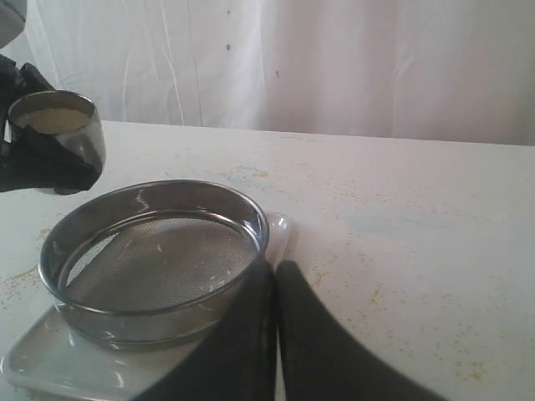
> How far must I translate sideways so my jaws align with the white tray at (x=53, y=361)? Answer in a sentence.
To line the gripper up with the white tray at (x=53, y=361), it needs to move 7 in to the left.
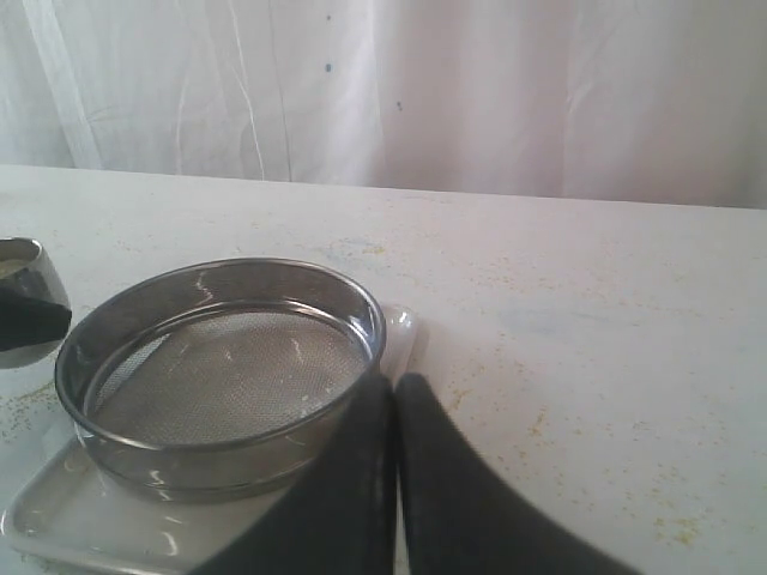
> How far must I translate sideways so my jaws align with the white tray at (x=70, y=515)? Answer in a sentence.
To line the gripper up with the white tray at (x=70, y=515), it needs to move 7 in to the left.
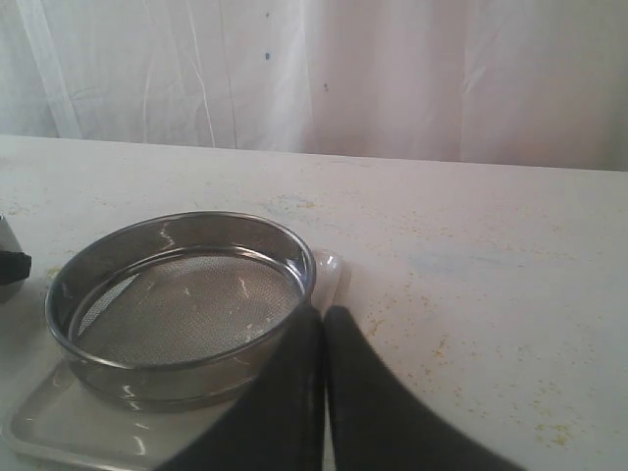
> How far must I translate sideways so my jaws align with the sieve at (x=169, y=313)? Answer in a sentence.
To line the gripper up with the sieve at (x=169, y=313), it needs to move 5 in to the left.
